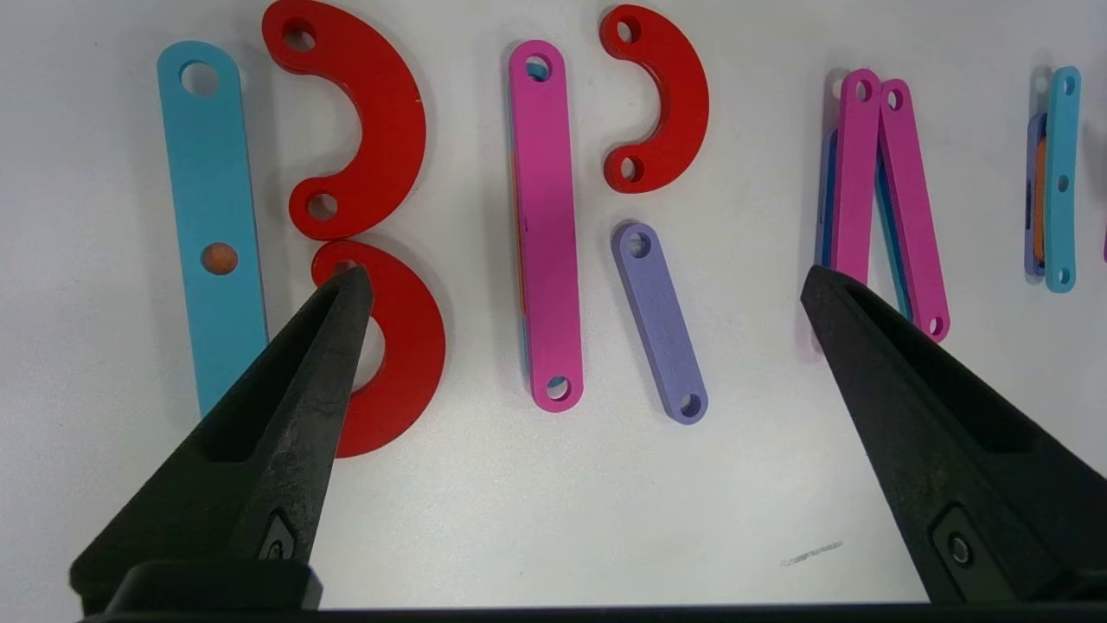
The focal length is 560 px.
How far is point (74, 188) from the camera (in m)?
0.157
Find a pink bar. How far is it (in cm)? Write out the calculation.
Location: (540, 98)
Edge pixels: (535, 40), (557, 411)
Apparent size = √((557 − 535)² + (411 − 40)²) = 372 px
Actual size ≈ 13.2 cm
Distance from the camera = focal length × actual size / apparent size = 560 × 13.2 / 372 = 19.9 cm
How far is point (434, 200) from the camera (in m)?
0.193
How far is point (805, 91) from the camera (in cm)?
24.5
